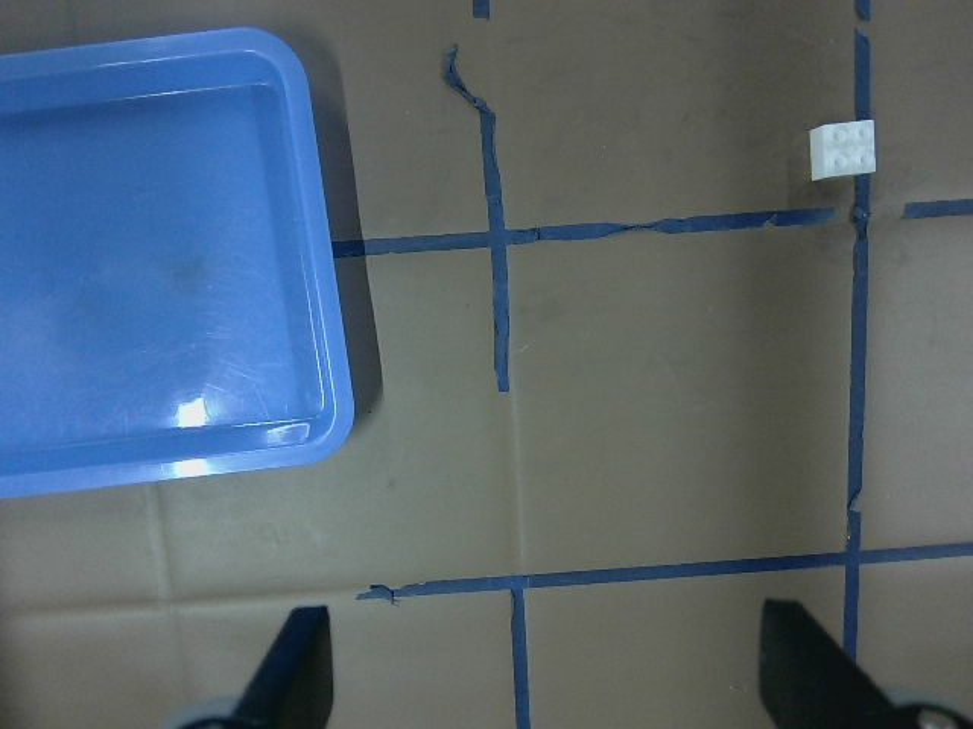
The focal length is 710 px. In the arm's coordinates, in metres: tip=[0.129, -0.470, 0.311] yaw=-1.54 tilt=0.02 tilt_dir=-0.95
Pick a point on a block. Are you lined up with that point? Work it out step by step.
Block: at (843, 148)
Going straight down, the gripper lands at: (501, 403)
Offset right in the picture ≈ 0.211 m
Offset up in the picture ≈ 0.157 m
Picture right, in the arm's axes = (cos(yaw), sin(yaw)) = (cos(-1.54), sin(-1.54)) = (0.031, -1.000)
Picture up, in the arm's axes = (-sin(yaw), cos(yaw)) = (1.000, 0.031)
Move = offset right · picture right + offset up · picture up = 0.211 · (0.031, -1.000) + 0.157 · (1.000, 0.031) = (0.164, -0.206) m
New position = tip + move = (0.129, -0.470) + (0.164, -0.206) = (0.293, -0.676) m
Distance to move = √(0.164² + (-0.206)²) = 0.263 m
Lined up (within 0.02 m)? 0.263 ≥ 0.02, so no
